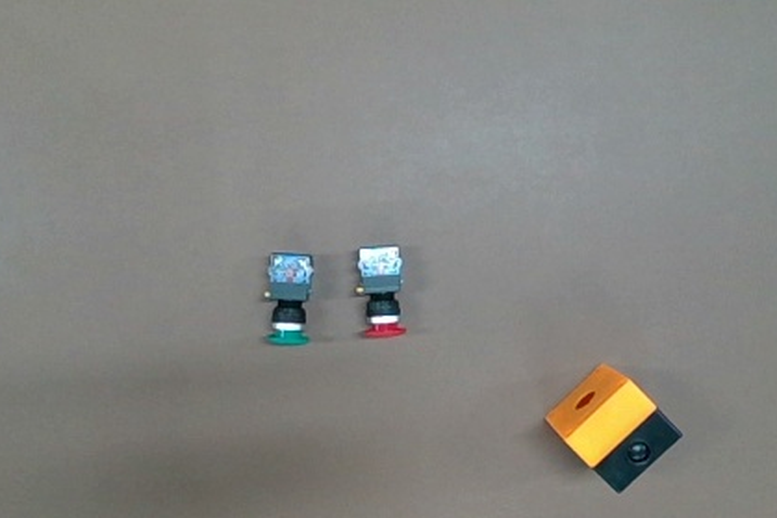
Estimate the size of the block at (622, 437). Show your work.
Physical size ≈ 8.7 cm
Opposite edges: (577, 388), (649, 465)
Apparent size = √((649 − 577)² + (465 − 388)²) = 105 px
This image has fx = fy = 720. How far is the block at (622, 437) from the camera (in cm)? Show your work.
Depth = focal length × physical size / apparent size = 720 × 8.7 / 105 = 59.7 cm
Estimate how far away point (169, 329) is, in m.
0.649
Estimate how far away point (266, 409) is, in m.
0.657
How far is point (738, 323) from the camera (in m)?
0.638
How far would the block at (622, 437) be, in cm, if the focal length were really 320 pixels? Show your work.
Depth = focal length × physical size / apparent size = 320 × 8.7 / 105 = 26.5 cm
